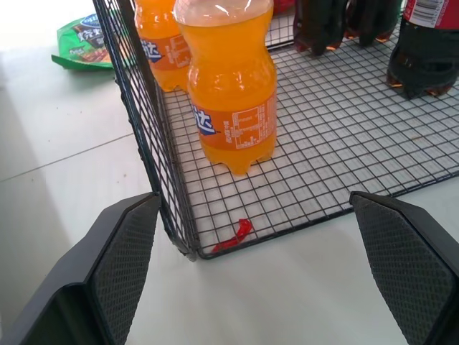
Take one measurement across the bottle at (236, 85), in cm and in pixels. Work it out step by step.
True span ~ 5.9 cm
Endpoints: (188, 88), (275, 84)
Apparent span = sqrt((275 - 188)**2 + (88 - 84)**2) = 87 px
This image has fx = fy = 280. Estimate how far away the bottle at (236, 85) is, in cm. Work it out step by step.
Depth = focal length * true span / apparent span = 280 * 5.9 / 87 = 19.0 cm
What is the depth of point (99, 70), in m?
0.372
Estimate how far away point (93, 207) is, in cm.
22.9
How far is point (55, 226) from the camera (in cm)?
22.1
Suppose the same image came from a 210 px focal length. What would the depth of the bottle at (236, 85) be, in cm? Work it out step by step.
Depth = focal length * true span / apparent span = 210 * 5.9 / 87 = 14.2 cm
